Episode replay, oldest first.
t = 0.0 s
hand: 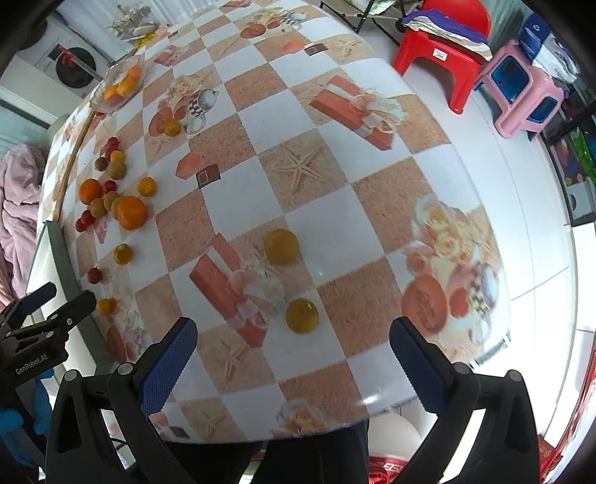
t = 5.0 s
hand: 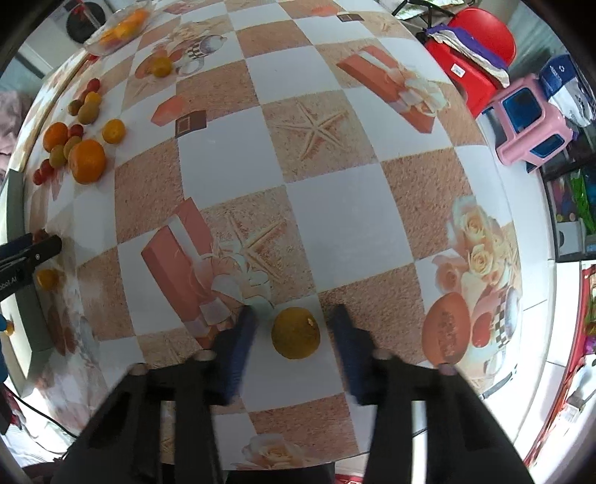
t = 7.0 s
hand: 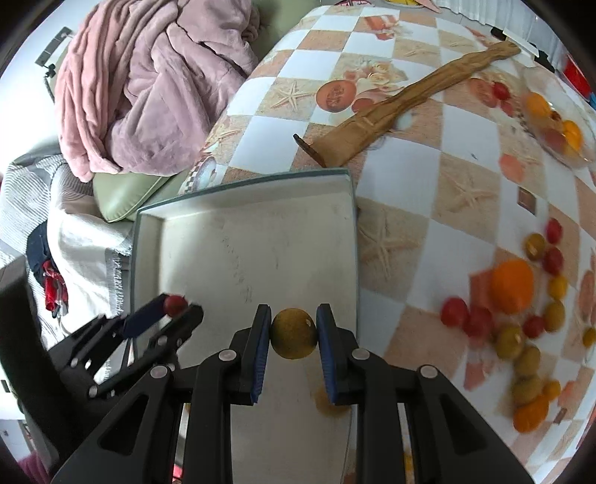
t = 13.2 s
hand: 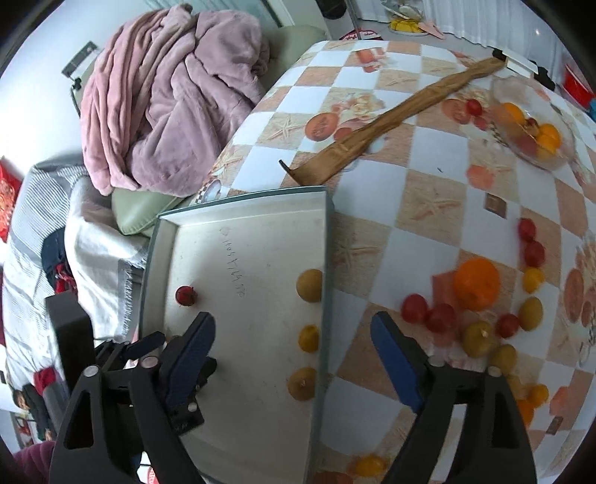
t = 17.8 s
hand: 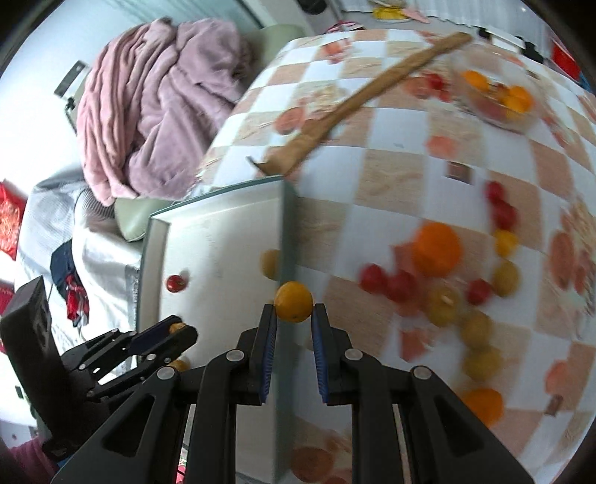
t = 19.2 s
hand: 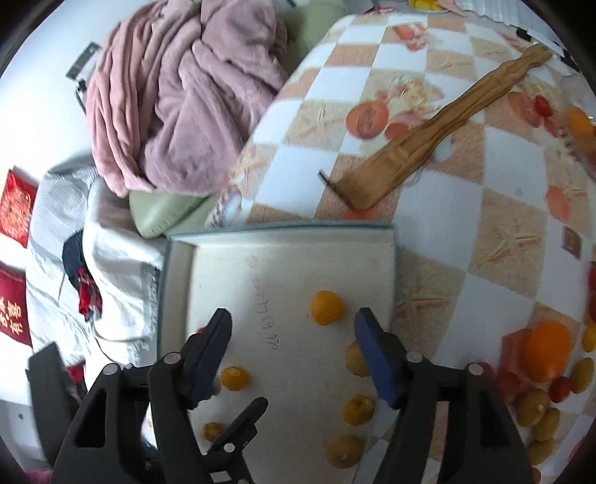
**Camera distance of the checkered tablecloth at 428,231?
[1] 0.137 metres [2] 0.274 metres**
[1] 0.137 metres

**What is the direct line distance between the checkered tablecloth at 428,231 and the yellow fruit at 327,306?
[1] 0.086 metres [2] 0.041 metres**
[1] 0.086 metres

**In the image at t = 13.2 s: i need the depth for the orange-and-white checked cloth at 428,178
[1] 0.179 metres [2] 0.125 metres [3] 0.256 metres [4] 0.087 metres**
[1] 0.179 metres

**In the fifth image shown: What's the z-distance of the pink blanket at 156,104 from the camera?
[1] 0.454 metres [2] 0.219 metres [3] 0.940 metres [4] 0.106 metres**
[1] 0.454 metres

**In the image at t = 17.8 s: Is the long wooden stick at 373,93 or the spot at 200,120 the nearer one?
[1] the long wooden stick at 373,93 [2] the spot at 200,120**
[1] the long wooden stick at 373,93

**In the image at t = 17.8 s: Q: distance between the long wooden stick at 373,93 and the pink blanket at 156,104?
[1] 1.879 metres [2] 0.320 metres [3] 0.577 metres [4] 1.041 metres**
[3] 0.577 metres

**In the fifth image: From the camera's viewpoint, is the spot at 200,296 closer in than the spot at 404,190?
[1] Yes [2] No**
[2] No

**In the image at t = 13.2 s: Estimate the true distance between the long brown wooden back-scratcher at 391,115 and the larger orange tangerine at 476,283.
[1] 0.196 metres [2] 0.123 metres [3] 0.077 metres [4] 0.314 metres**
[1] 0.196 metres

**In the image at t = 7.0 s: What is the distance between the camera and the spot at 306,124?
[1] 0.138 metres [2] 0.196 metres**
[2] 0.196 metres

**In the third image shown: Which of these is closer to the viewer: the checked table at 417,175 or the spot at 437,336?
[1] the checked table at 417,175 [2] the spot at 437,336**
[2] the spot at 437,336

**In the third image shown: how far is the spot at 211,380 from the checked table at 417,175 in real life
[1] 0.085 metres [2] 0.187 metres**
[2] 0.187 metres

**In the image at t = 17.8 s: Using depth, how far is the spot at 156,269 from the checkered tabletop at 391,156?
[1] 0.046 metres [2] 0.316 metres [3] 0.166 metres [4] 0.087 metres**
[2] 0.316 metres

